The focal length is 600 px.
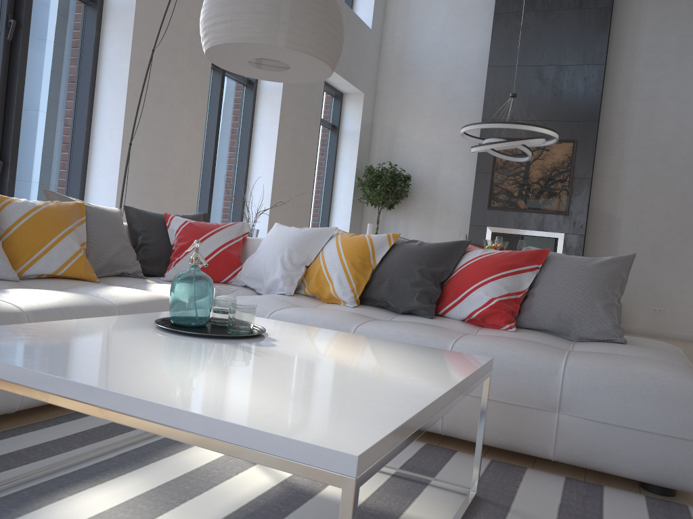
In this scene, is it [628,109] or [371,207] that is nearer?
[628,109]

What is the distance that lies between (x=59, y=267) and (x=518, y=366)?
2066mm

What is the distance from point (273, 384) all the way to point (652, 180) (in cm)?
779

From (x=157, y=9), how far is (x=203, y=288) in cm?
393

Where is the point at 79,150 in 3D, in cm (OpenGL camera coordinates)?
(-215, 88, -482)

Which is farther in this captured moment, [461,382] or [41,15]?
[41,15]

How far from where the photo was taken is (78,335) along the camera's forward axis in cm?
150

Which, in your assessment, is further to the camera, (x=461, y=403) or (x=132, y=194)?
(x=132, y=194)

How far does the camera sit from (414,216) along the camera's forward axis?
9.01 m

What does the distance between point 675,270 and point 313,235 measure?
6076 millimetres

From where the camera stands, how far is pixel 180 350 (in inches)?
57.3

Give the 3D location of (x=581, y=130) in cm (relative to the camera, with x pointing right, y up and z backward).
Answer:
(305, 168, -779)

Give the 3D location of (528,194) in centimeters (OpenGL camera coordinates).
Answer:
(243, 86, -803)

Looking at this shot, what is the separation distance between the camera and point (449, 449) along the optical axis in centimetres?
229

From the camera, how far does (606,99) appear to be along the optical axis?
797 centimetres

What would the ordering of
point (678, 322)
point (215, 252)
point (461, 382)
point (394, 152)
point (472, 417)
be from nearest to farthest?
point (461, 382) < point (472, 417) < point (215, 252) < point (678, 322) < point (394, 152)

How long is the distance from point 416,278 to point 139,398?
209 centimetres

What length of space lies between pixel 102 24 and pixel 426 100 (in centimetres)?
523

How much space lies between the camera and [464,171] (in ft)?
28.6

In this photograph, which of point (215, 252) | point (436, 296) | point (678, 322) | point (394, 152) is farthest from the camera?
point (394, 152)

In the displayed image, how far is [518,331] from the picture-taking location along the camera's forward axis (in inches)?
107

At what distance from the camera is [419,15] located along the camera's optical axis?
904 centimetres

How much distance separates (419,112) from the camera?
9.00 m
